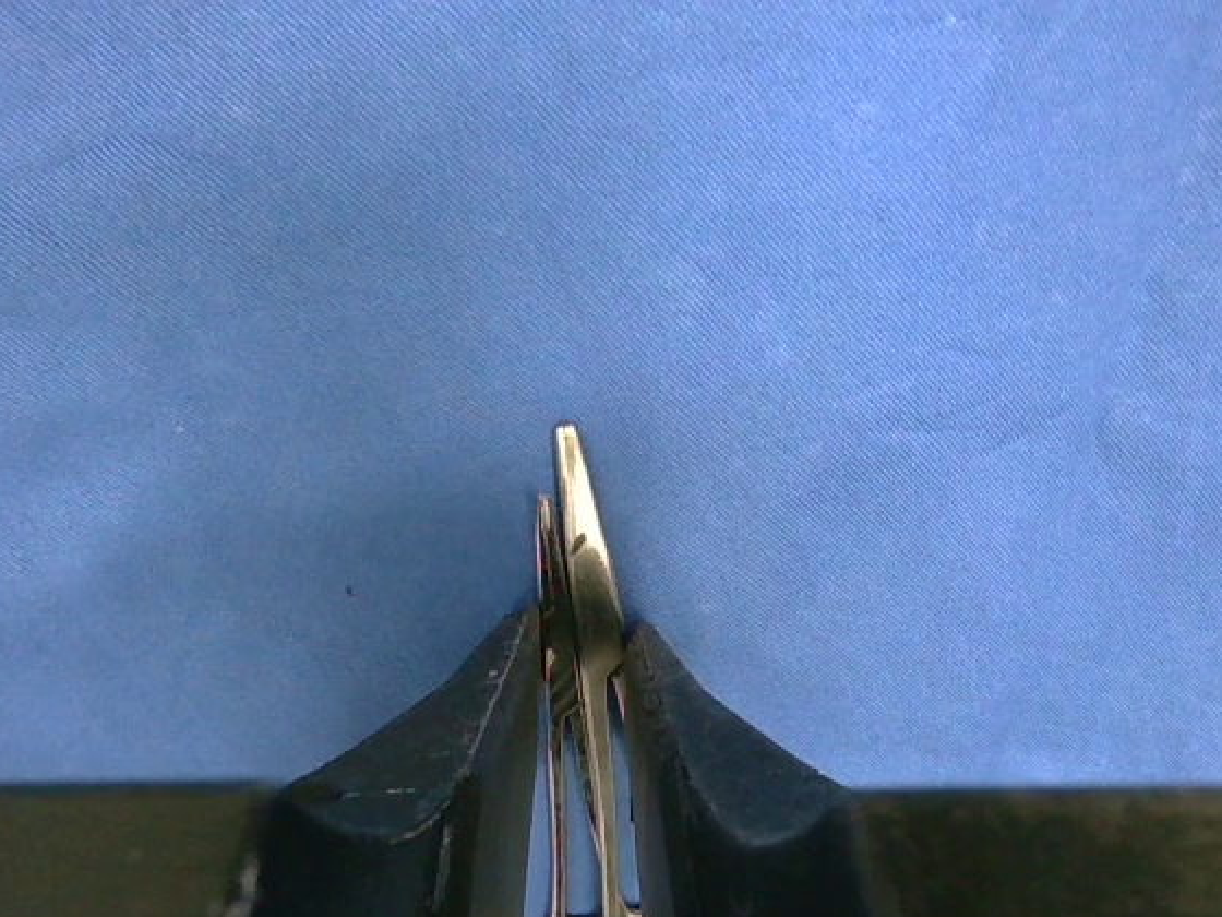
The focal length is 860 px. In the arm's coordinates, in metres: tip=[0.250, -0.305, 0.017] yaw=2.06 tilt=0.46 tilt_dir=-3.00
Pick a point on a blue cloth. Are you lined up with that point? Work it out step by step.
Blue cloth: pixel (904, 300)
Going straight down, the gripper lands at: (580, 638)
Gap right in the picture ≈ 0.048 m
Gap up in the picture ≈ 0.057 m
Picture right, in the arm's axes = (cos(yaw), sin(yaw)) = (cos(2.06), sin(2.06)) = (-0.470, 0.883)
Picture up, in the arm's axes = (-sin(yaw), cos(yaw)) = (-0.883, -0.470)
Move = gap right · picture right + gap up · picture up = 0.048 · (-0.470, 0.883) + 0.057 · (-0.883, -0.470) = (-0.073, 0.016) m
Target = tip + move = (0.250, -0.305) + (-0.073, 0.016) = (0.177, -0.289) m
Distance to move = √((-0.073)² + 0.016²) = 0.075 m
Lined up (within 0.02 m)? 0.075 ≥ 0.02, so no
